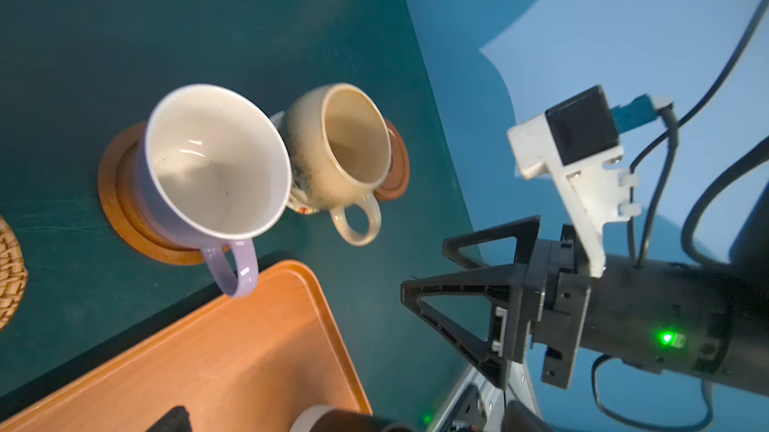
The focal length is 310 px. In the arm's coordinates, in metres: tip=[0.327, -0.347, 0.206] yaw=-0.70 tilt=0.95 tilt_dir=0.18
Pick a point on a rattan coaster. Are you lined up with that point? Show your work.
Rattan coaster: pixel (8, 274)
Going straight down, the gripper lands at: (176, 354)
Gap right in the image: about -0.095 m
Gap up in the image: about 0.049 m
Image right, in the arm's axes = (cos(yaw), sin(yaw)) = (cos(-0.70), sin(-0.70)) = (0.765, -0.644)
Image up, in the arm's axes = (-sin(yaw), cos(yaw)) = (0.644, 0.765)
Move = gap right * image right + gap up * image up = -0.095 * (0.765, -0.644) + 0.049 * (0.644, 0.765) = (-0.041, 0.099) m
New position = tip + move = (0.327, -0.347) + (-0.041, 0.099) = (0.286, -0.248) m
Distance to move = sqrt((-0.041)^2 + 0.099^2) = 0.107 m
Lined up (within 0.02 m)? 0.107 >= 0.02, so no
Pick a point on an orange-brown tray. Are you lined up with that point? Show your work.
Orange-brown tray: pixel (249, 361)
Going straight down, the gripper lands at: (176, 354)
Gap right in the image: about 0.059 m
Gap up in the image: about -0.011 m
Image right, in the arm's axes = (cos(yaw), sin(yaw)) = (cos(-0.70), sin(-0.70)) = (0.765, -0.644)
Image up, in the arm's axes = (-sin(yaw), cos(yaw)) = (0.644, 0.765)
Move = gap right * image right + gap up * image up = 0.059 * (0.765, -0.644) + (-0.011) * (0.644, 0.765) = (0.038, -0.046) m
New position = tip + move = (0.327, -0.347) + (0.038, -0.046) = (0.365, -0.393) m
Distance to move = sqrt(0.038^2 + (-0.046)^2) = 0.060 m
Lined up (within 0.02 m)? 0.060 >= 0.02, so no
